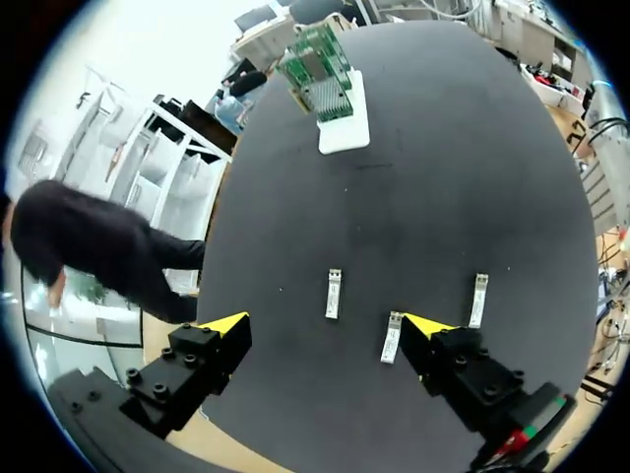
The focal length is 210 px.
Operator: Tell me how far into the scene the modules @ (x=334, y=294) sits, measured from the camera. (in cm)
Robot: 23.4
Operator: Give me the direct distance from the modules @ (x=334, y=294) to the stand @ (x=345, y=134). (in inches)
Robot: 9.3
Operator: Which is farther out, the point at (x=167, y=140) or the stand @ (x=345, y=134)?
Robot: point at (x=167, y=140)
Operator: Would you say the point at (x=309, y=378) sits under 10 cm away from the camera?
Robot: no
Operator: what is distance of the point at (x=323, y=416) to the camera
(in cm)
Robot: 19.4
